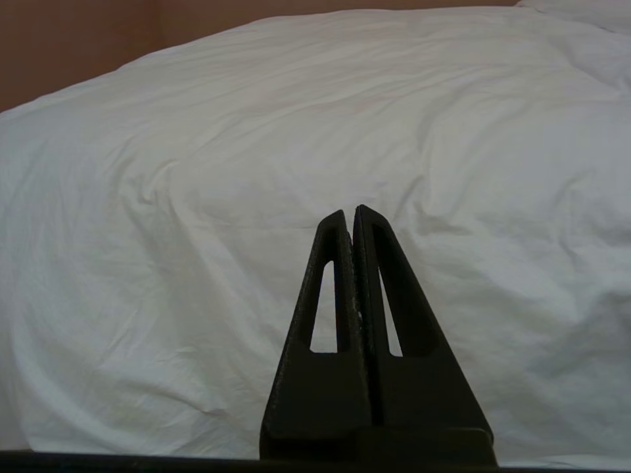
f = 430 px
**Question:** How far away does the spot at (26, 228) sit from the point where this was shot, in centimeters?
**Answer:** Somewhere near 50.1 cm.

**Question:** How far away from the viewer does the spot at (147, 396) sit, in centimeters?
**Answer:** 47.6 cm or so.

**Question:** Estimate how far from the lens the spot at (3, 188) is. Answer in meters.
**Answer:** 0.527 m, roughly.

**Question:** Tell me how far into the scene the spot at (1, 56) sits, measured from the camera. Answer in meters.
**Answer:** It's 1.505 m away.

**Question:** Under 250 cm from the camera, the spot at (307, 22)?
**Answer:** yes

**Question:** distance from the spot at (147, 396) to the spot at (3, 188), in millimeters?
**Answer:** approx 316 mm

